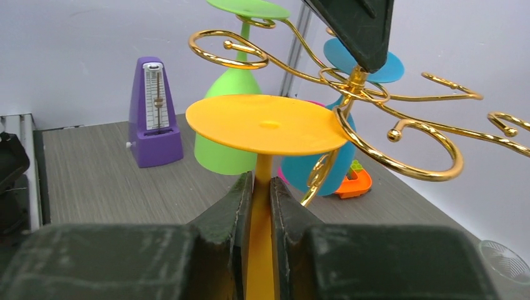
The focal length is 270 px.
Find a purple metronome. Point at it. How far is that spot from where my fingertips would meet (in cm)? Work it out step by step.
Where the fingertips would meet: pixel (260, 181), depth ≈ 14.9 cm
Purple metronome: pixel (155, 142), depth ≈ 52.3 cm
Forward = object depth − fingertip depth = 52.3 − 14.9 = 37.4 cm
Right of the fingertips ≈ -21.3 cm
Down from the fingertips ≈ -3.4 cm
Straight-line distance = √(forward² + right² + down²) = √(37.4² + (-21.3)² + (-3.4)²) = 43.2 cm
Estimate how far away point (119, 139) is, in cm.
59.5
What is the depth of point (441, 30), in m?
0.573
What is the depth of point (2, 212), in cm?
35.4
